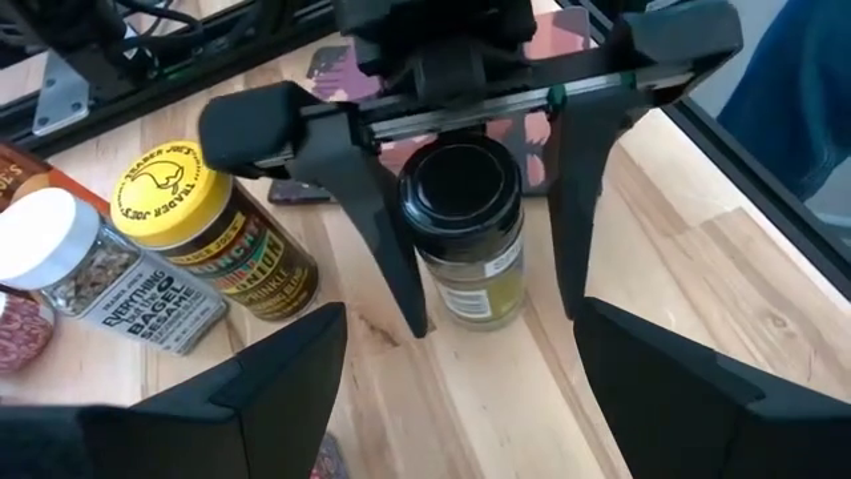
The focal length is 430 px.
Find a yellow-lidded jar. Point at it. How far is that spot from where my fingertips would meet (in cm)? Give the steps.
Where the fingertips would meet: pixel (468, 319), depth ≈ 11.0 cm
Yellow-lidded jar: pixel (188, 213), depth ≈ 17.1 cm
Ahead = object depth − fingertip depth = 17.1 − 11.0 = 6.1 cm
Right of the fingertips ≈ -10.6 cm
Down from the fingertips ≈ -3.1 cm
Distance = √(ahead² + right² + down²) = √(6.1² + (-10.6)² + (-3.1)²) = 12.6 cm
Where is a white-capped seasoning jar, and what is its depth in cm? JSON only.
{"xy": [69, 258], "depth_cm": 17.8}
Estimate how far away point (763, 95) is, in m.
0.469
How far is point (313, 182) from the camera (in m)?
0.157
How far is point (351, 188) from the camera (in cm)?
15.4
